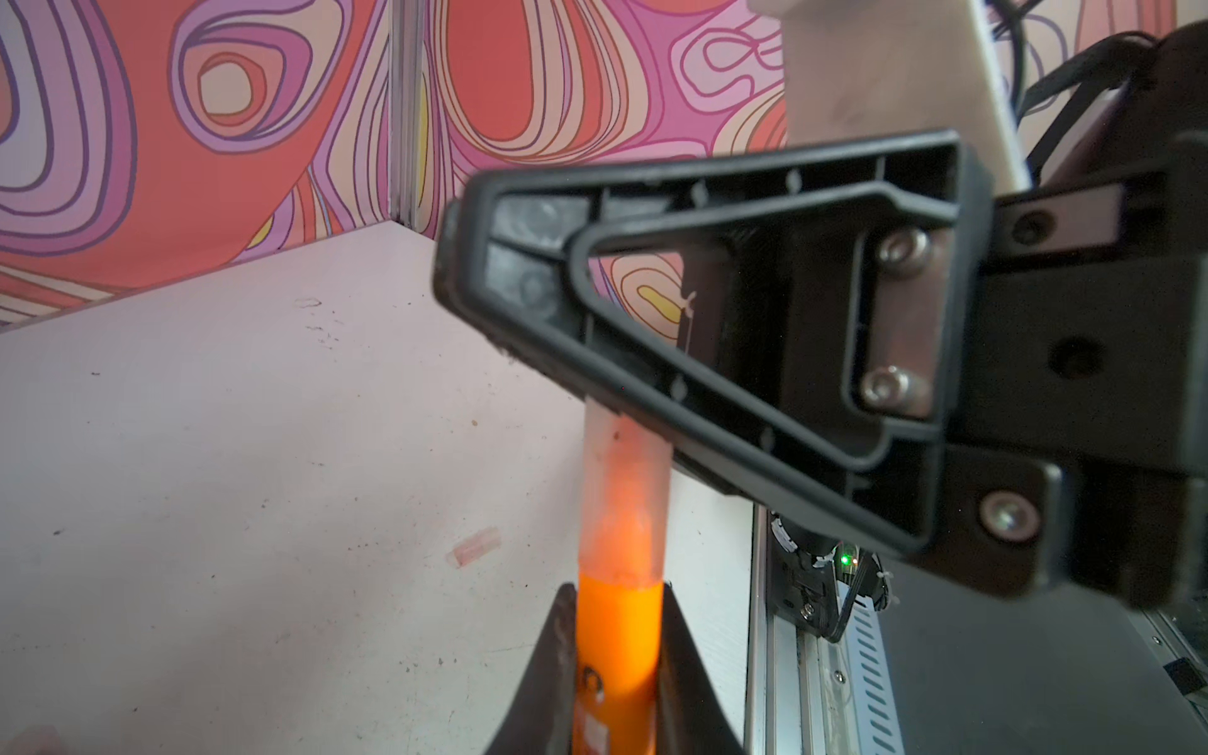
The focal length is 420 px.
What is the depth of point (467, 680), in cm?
28.3
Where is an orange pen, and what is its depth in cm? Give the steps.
Location: (618, 662)
Edge pixels: (580, 576), (662, 580)
Span in pixels = √((662 - 580)² + (580 - 576)²) = 82 px
Physical span ≈ 1.4 cm
Depth = focal length × physical span / span in pixels = 420 × 1.4 / 82 = 7.2 cm
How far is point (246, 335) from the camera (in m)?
0.462
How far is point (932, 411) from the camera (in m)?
0.072
